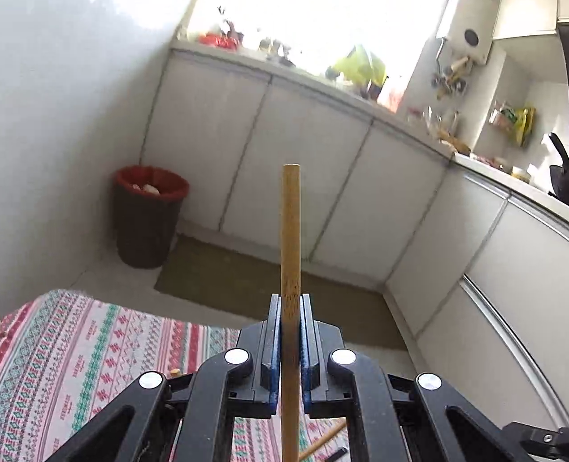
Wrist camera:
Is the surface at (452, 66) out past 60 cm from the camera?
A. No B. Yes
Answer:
B
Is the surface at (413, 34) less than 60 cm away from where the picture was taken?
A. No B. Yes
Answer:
A
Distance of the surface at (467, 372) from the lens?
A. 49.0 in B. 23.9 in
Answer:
B
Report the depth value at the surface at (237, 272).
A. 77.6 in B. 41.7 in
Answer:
B
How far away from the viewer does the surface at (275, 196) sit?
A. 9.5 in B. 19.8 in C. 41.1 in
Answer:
C
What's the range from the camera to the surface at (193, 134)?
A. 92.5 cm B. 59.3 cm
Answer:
A
